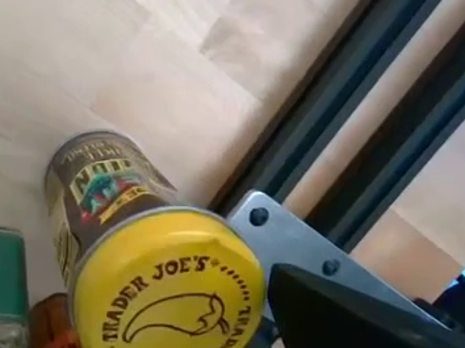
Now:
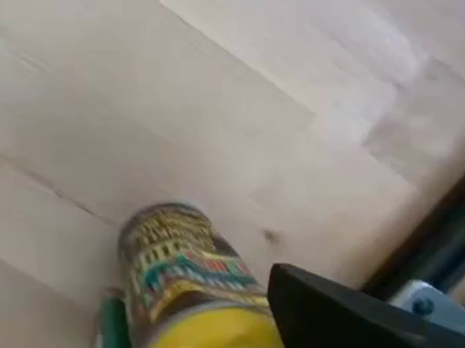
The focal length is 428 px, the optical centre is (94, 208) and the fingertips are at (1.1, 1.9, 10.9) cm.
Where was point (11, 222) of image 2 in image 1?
out of view
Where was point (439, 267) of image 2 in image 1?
[274, 175]
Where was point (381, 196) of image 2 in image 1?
[225, 107]
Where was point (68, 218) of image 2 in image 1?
out of view
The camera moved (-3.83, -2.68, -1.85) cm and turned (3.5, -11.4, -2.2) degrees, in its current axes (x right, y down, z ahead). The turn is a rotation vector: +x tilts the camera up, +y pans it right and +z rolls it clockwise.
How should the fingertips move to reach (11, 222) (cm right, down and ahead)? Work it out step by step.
Match in image 1: out of view, so can't triangulate
Depth by eye ≈ 21.4 cm
Right of the camera = (x - centre x) * depth / focal length = (11 - 94) * 21.4 / 428 = -4.1 cm
Down from the camera = (y - centre y) * depth / focal length = (222 - 208) * 21.4 / 428 = 0.7 cm
From the fingertips = (right, down, depth) - fingertips = (-4.1, 0.7, 21.4) - (1.1, 1.9, 10.9) = (-5.2, -1.2, 10.5) cm
Between the fingers? no
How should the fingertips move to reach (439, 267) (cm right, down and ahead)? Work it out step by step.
Match in image 1: (274, 175)
Lens distortion: small
Without the rotation = (274, 175) rotated by (-3.5, 11.4, 2.2) degrees = (385, 208)
Shift in y = 208 - 267 = -59 px
Pixels from centre = 208 - 208 = 0 px
Depth = (focal length * move down - pixels from centre * move ahead) / shift = (428 * (-2.68) - 0 * (-1.85)) / (-59) = (-1147.04 - 0) / (-59) = -1147.04 / (-59) = 19.4 cm
Right of the camera ≈ 15.8 cm
Down from the camera ≈ 2.7 cm
From the fingertips = (right, down, depth) - fingertips = (15.8, 2.7, 19.4) - (1.1, 1.9, 10.9) = (14.7, 0.8, 8.5) cm
Between the fingers? no
